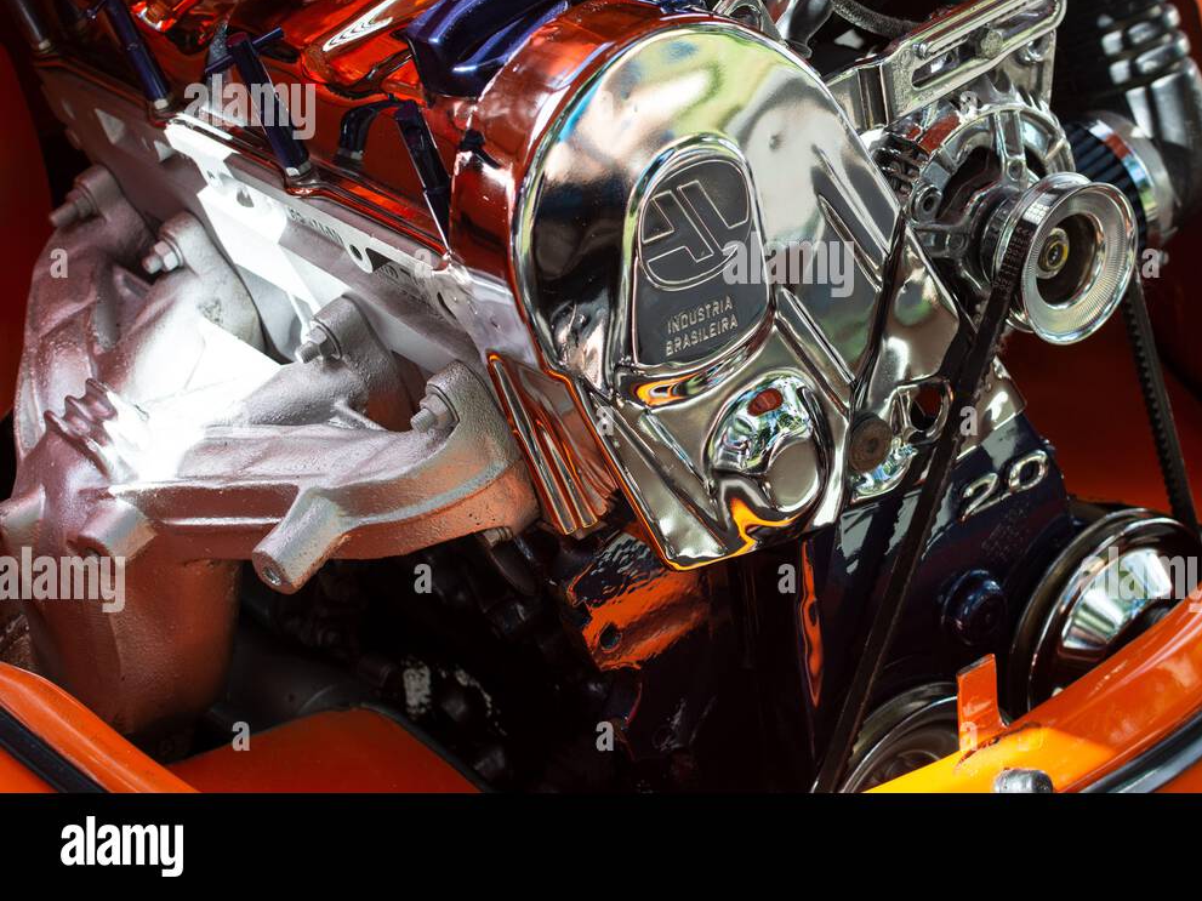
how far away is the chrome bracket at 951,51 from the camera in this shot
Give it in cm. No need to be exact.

101 cm, roughly.

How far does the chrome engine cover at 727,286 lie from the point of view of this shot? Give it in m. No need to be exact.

Depth: 0.90 m.

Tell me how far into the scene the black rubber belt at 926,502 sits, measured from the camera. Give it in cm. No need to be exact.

Estimated at 100 cm.

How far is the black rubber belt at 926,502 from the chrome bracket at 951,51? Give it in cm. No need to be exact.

That's roughly 19 cm.

